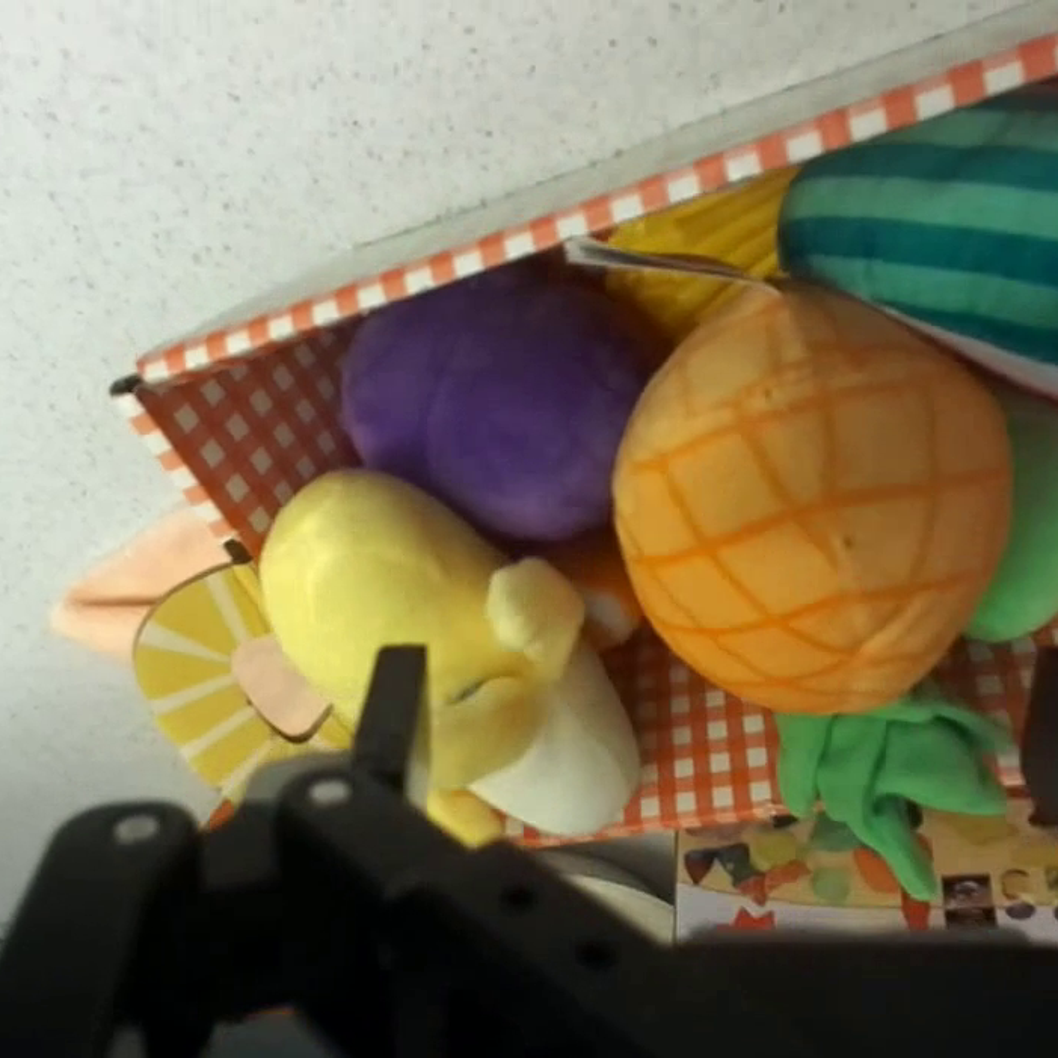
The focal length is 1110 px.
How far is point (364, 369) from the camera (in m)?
0.28
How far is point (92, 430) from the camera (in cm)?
37.3
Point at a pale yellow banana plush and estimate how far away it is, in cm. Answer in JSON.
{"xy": [382, 575], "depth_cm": 24.5}
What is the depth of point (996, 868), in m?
0.31
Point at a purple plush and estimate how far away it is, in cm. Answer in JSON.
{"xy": [495, 372], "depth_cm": 25.6}
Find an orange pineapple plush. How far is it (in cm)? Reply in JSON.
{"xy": [811, 470], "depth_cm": 20.7}
